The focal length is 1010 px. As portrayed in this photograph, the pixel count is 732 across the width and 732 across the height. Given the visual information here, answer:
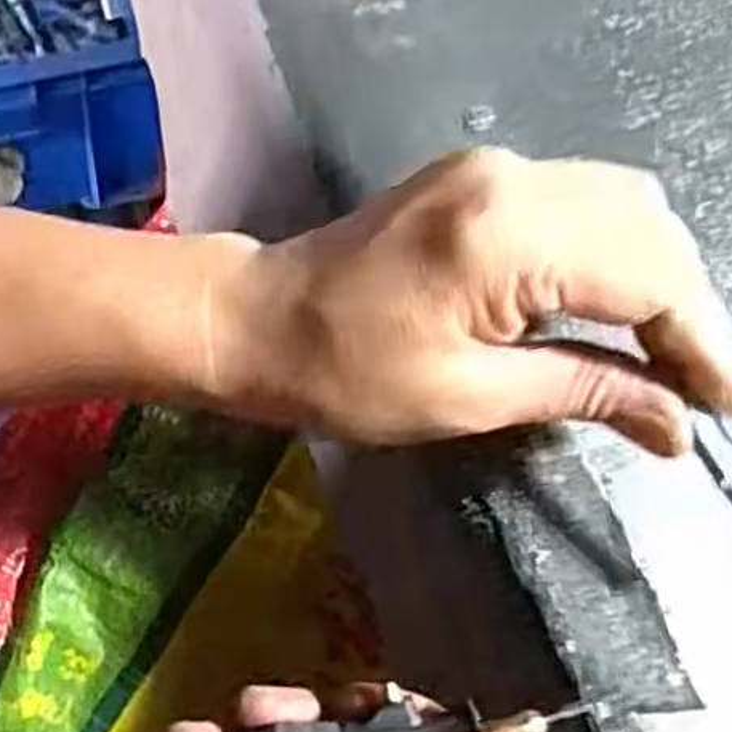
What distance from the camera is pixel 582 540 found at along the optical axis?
30.6cm

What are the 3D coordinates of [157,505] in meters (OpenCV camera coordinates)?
(-0.092, 0.061, 0.434)

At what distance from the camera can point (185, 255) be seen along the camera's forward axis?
0.284 m

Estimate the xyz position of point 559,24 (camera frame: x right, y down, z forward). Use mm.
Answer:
(72, -130, 408)

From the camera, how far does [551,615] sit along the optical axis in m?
0.294

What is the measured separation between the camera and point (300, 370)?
10.27 inches

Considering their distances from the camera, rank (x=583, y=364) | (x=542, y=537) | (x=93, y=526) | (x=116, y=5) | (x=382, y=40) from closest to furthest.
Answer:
(x=583, y=364)
(x=542, y=537)
(x=382, y=40)
(x=93, y=526)
(x=116, y=5)

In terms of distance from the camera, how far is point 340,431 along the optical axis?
10.59 inches

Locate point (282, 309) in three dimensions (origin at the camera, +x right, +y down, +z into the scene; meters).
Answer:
(-0.022, -0.014, 0.263)

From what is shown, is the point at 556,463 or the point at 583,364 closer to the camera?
the point at 583,364

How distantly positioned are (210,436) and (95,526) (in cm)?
6.4

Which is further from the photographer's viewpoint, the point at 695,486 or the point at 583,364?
the point at 695,486

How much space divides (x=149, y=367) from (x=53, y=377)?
0.031 metres

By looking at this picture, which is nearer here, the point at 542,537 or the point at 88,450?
the point at 542,537

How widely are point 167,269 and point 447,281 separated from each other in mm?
82

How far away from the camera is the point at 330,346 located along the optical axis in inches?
10.08

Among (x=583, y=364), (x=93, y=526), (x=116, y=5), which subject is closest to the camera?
(x=583, y=364)

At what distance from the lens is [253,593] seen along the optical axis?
1.389ft

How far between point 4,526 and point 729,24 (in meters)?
0.360

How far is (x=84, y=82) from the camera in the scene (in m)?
0.573

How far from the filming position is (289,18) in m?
0.389

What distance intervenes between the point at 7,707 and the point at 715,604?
268 millimetres

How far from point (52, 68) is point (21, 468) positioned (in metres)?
0.254
